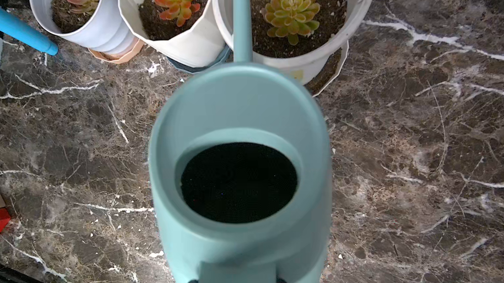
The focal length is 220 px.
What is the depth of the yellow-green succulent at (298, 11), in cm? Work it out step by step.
Physical size: about 6.1 cm
Opposite edges: (268, 22), (319, 4)
Size in the image = sqrt((319 - 268)^2 + (22 - 4)^2) = 54 px
Depth = focal length * physical size / size in the image = 220 * 6.1 / 54 = 24.9 cm
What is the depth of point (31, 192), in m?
0.491
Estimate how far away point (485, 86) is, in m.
0.313
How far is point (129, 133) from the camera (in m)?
0.437
